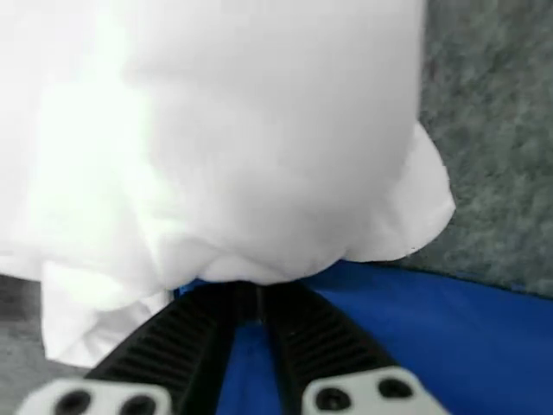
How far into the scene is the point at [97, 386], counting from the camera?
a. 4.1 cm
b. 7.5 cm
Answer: b.
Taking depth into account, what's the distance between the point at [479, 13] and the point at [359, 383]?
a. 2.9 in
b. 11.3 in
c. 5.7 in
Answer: a.
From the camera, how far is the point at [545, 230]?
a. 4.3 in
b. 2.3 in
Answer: a.
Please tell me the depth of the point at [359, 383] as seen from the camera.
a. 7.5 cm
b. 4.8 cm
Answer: a.
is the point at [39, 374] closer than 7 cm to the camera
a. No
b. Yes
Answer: a.
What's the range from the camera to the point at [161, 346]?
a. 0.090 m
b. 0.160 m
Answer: a.
